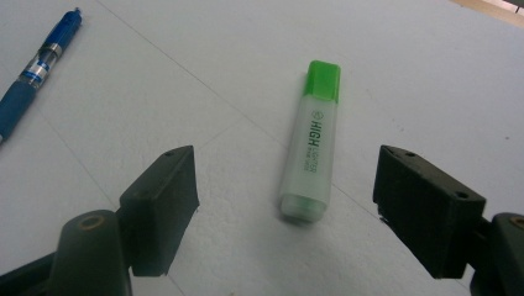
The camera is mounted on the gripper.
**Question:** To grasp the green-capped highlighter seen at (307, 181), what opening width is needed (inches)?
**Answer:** It's about 0.9 in across.

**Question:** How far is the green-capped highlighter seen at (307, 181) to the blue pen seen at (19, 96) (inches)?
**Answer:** About 7.0 in.

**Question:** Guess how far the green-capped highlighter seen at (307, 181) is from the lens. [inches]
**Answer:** Maybe 5.4 in.

